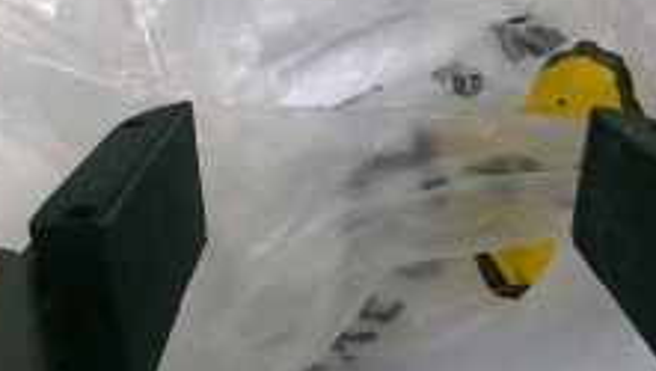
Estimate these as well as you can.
lens-to-spot at pixel x=93, y=164 distance - 0.087 meters
depth to the spot at pixel x=651, y=129 - 0.097 meters
the spot at pixel x=108, y=322 distance from viewpoint - 0.077 meters
